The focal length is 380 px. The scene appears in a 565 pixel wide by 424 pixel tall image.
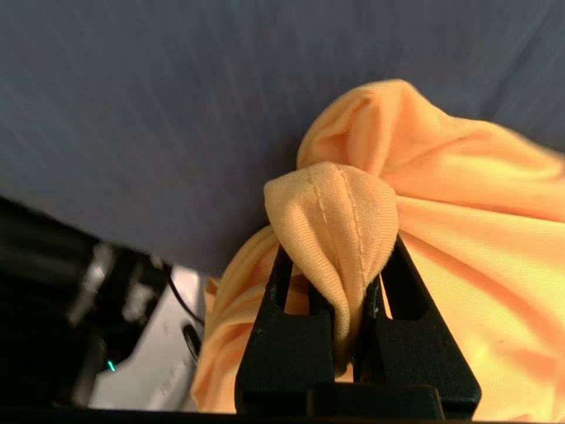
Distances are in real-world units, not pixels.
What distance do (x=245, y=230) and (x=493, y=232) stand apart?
0.108 metres

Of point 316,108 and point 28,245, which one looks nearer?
point 316,108

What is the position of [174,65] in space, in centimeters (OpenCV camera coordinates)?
(-4.0, -5.4, 14.2)

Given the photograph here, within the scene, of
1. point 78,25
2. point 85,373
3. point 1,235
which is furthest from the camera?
point 1,235

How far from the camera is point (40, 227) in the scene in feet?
1.643

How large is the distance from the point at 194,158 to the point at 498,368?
16.5cm

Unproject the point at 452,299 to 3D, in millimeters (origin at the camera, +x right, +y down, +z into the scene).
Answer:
(73, 37, 157)

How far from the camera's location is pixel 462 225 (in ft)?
0.490

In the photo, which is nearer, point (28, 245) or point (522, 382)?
point (522, 382)

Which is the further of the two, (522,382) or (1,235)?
(1,235)

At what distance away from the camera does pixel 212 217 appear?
0.176 meters

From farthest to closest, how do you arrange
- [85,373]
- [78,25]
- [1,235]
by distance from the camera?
1. [1,235]
2. [85,373]
3. [78,25]

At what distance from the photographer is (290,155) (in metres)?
0.164

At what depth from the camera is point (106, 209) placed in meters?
0.168

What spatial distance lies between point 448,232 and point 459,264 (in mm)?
17

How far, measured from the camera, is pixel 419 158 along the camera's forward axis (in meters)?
0.146

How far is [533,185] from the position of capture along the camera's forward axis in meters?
0.150

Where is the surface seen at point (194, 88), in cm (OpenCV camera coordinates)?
(-3.3, -4.7, 14.7)

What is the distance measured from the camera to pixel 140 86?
14.5 cm

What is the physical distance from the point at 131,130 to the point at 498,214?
5.94 inches

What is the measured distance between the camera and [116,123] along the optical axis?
151mm

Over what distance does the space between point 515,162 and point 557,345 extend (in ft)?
0.294

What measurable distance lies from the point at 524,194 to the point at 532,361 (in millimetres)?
82
